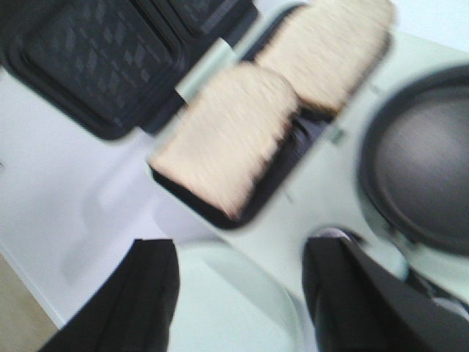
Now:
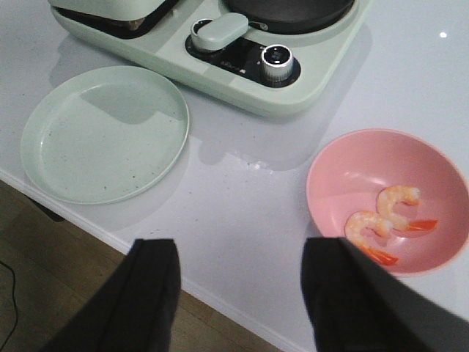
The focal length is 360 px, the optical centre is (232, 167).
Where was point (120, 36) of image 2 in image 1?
[218, 226]
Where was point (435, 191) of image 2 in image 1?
out of view
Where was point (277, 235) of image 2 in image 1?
out of view
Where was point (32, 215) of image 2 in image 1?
hidden
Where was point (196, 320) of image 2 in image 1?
out of view
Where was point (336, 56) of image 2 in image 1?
out of view
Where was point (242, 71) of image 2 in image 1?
hidden
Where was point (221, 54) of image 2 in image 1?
hidden
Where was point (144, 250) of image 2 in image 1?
on the gripper
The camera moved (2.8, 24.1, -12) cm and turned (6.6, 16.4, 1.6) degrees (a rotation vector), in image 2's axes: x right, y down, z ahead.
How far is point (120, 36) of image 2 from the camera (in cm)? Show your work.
Match in image 1: (218, 226)
Lens distortion: small
Without the rotation = (218, 226) rotated by (-6.6, -16.4, -1.6) degrees = (111, 276)
Shift in y = 276 − 36 = 240 px
Pixels from centre = 276 − 167 = 109 px
Depth = (focal length × move down − pixels from centre × move ahead) / shift = (360 × 24.1 − 109 × (-12)) / 240 = (8676 − (-1308)) / 240 = 9984 / 240 = 41.6 cm
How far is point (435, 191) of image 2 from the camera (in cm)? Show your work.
Match in image 1: out of view, so can't triangulate
Estimated depth ≈ 33.1 cm
